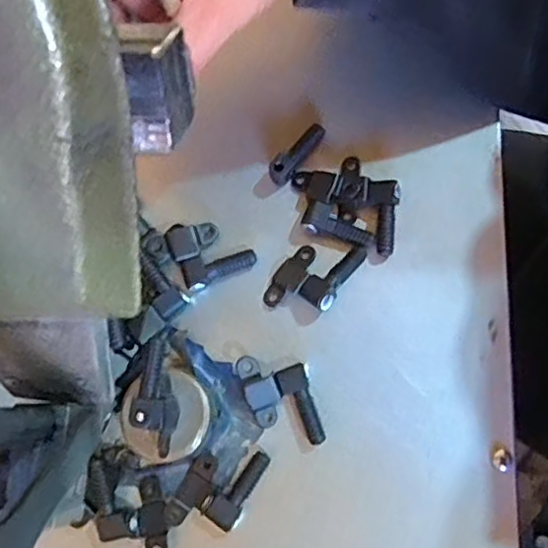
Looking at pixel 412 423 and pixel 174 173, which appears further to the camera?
pixel 174 173

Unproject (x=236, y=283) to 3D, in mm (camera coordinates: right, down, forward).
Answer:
(-18, 4, 300)

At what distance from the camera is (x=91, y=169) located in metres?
0.11

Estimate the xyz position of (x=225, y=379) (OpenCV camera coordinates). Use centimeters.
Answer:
(-2.3, 4.9, 29.5)

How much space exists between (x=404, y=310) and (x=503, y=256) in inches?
2.10

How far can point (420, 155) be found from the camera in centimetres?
30.6

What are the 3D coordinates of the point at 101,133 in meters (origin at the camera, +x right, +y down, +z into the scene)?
(-0.031, -0.025, 0.110)

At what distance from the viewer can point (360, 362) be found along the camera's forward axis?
0.29 metres

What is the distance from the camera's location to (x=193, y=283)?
30.0 centimetres

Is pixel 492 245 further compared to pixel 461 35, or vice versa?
pixel 492 245

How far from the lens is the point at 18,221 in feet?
0.38

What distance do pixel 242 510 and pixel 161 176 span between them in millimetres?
164

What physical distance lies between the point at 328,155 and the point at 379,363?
0.10 m

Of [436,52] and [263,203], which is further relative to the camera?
[263,203]

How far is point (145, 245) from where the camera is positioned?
303 millimetres

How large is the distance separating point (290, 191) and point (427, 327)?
0.09 metres

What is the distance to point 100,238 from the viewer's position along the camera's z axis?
0.407 feet

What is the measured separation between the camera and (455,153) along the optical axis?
0.30m

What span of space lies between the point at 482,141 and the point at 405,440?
0.15 m

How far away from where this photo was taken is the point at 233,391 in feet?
0.96

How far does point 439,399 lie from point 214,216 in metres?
0.14
